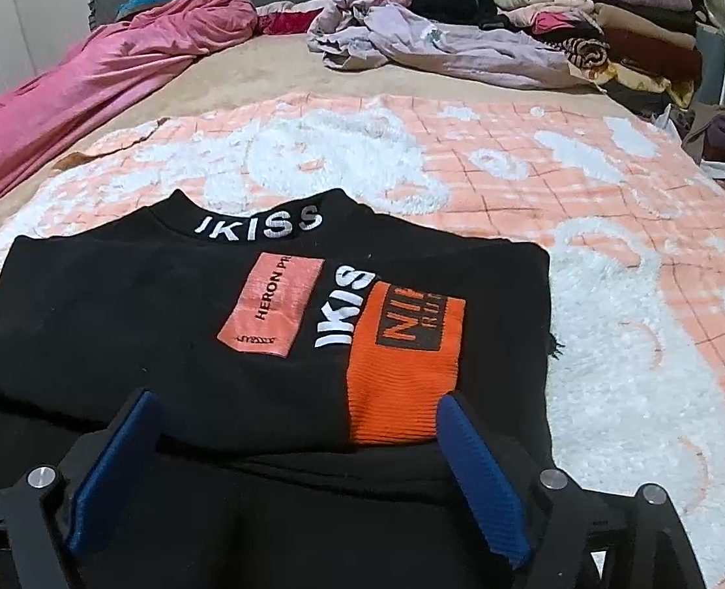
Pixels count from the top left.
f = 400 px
Distance from point column 480, row 64 to point column 197, row 92, in centimetres? Answer in JSON. Answer: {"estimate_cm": 56.6}
Locate the orange-and-white blanket and estimate the distance from the camera (centimetres). Answer in JSON. Answer: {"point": [627, 279], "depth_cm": 24.7}
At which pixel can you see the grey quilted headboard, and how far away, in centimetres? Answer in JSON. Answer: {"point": null, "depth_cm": null}
